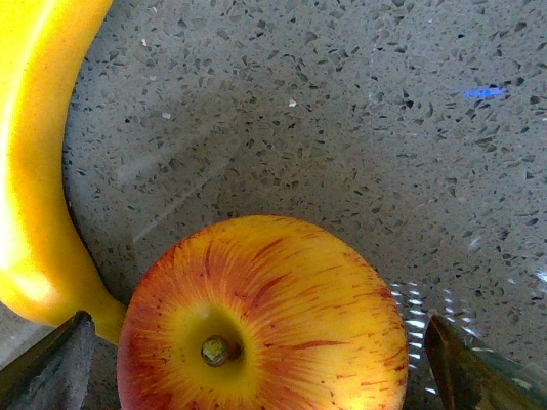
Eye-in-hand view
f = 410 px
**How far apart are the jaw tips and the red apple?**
18 mm

